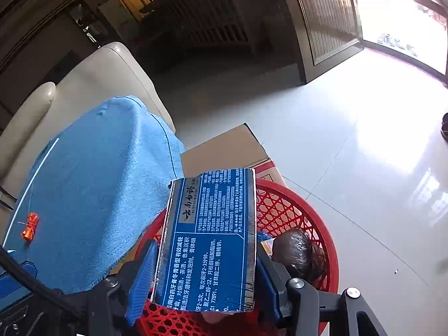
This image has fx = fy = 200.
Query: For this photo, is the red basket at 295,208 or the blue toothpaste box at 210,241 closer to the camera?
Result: The blue toothpaste box.
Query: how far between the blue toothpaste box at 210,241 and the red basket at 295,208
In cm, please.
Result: 14.0 centimetres.
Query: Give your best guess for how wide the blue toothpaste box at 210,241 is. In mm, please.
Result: 53 millimetres.
